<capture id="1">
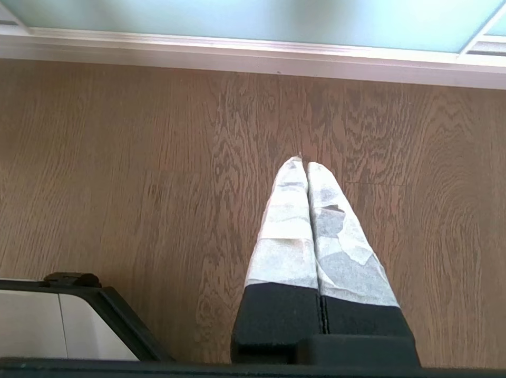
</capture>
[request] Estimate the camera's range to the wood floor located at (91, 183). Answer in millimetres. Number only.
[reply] 670
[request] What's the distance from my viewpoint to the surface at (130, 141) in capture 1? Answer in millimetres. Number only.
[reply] 683
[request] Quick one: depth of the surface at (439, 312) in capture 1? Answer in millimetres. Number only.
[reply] 590
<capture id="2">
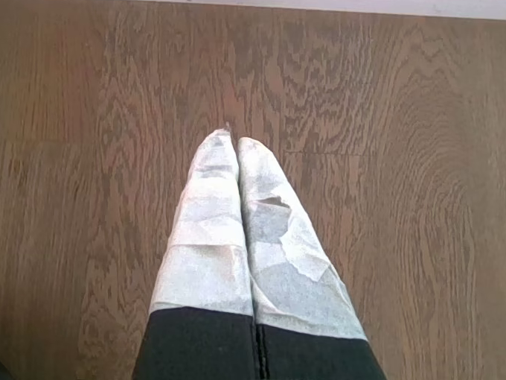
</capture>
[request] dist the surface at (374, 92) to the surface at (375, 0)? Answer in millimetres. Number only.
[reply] 130
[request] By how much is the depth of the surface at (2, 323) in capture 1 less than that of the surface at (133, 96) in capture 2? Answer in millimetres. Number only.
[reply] 267
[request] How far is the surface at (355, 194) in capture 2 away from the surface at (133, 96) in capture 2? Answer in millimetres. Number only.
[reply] 334
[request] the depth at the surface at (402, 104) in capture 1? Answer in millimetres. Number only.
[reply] 663
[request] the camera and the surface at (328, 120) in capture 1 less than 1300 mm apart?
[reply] yes
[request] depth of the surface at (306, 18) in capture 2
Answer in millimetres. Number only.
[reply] 703
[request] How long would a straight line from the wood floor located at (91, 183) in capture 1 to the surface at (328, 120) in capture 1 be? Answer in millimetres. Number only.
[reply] 477
